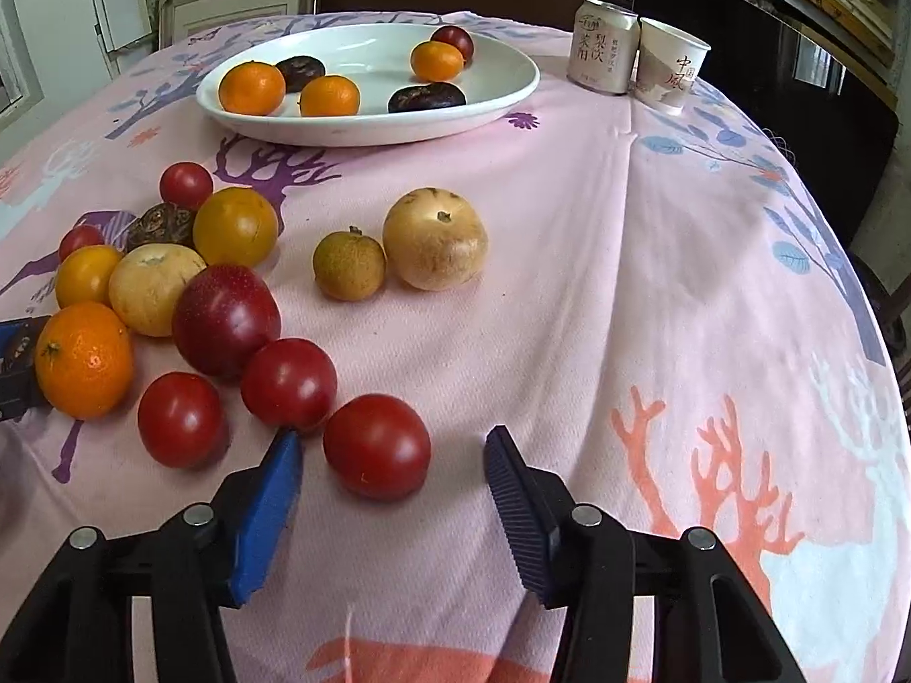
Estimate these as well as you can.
Question: Where should a robot be, left or right of the paper cup at (669,56), to push it away from the side edge of the picture it's nearest?
Answer: right

Question: Pushing the paper cup at (669,56) in a straight line until it touches the red tomato at (375,441): which way does the paper cup at (669,56) travel in the camera's view, left or right?
Answer: left

Question: Suppose a leash fixed at the camera lets a toy go as far as the paper cup at (669,56) at most. Could the toy get to the red tomato at (375,441)?
Answer: yes

